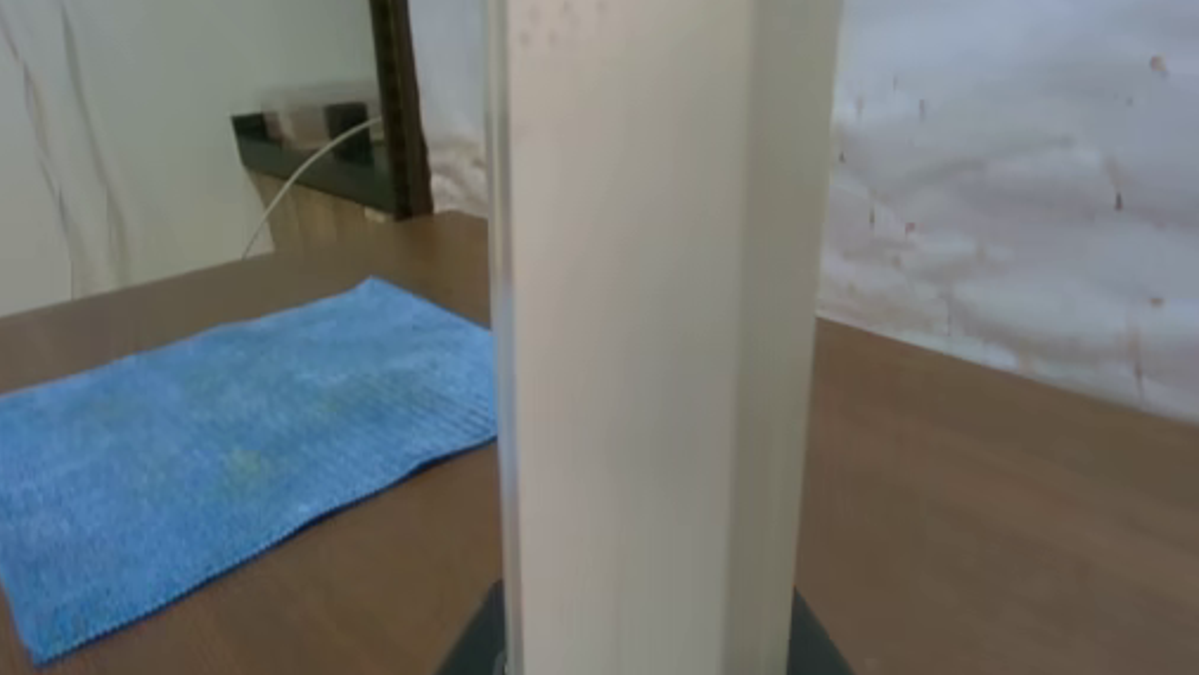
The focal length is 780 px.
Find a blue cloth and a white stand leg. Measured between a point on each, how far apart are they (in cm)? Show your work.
Blue cloth: at (143, 467), depth ≈ 42.1 cm
White stand leg: at (664, 34), depth ≈ 5.0 cm
Gap in the image plane ≈ 28.3 cm
Depth gap = 42.1 − 5.0 = 37.1 cm
Total distance = √(gap in the image plane² + depth gap²) = √(28.3² + 37.1²) = 46.7 cm
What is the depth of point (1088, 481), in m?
0.369
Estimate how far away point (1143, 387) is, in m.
0.423
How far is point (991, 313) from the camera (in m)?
0.476
